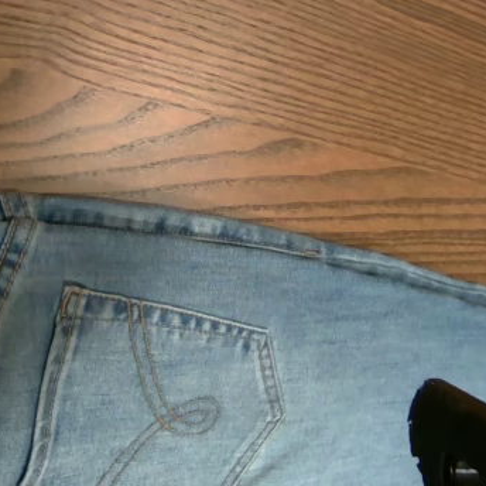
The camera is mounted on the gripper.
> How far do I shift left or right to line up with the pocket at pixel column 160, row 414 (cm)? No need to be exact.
left by 2 cm
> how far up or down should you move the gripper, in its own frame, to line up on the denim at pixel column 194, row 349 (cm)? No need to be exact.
down by 10 cm
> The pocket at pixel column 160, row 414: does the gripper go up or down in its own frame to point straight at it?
down
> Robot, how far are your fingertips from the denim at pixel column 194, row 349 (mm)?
approx. 160 mm
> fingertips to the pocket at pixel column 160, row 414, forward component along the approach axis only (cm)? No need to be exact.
approx. 11 cm
